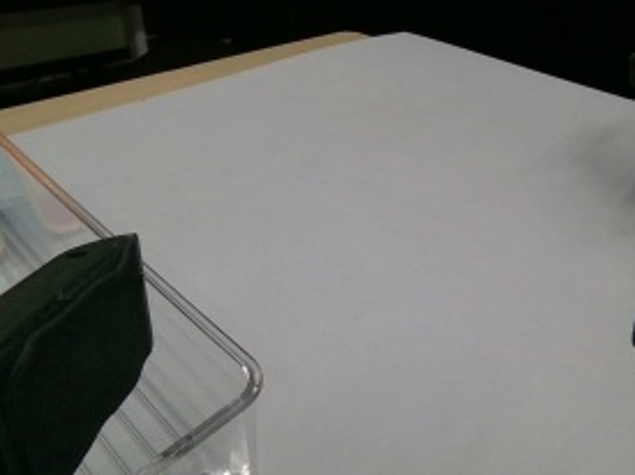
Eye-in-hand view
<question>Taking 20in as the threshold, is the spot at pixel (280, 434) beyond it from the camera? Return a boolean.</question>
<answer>false</answer>
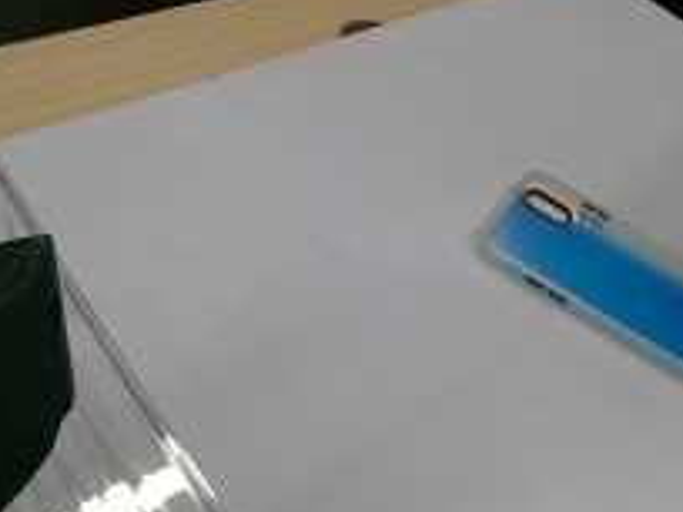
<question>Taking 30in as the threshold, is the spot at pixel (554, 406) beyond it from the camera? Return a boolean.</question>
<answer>false</answer>
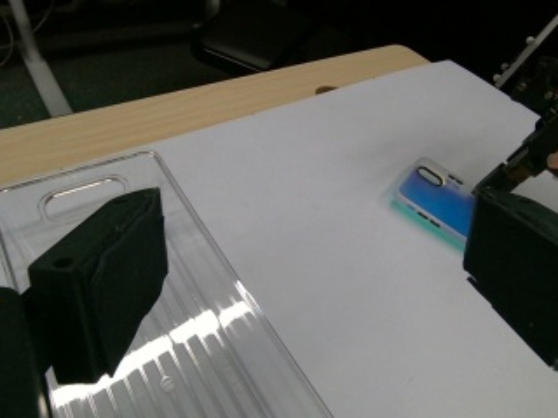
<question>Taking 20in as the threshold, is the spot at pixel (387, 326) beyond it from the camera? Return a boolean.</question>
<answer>false</answer>
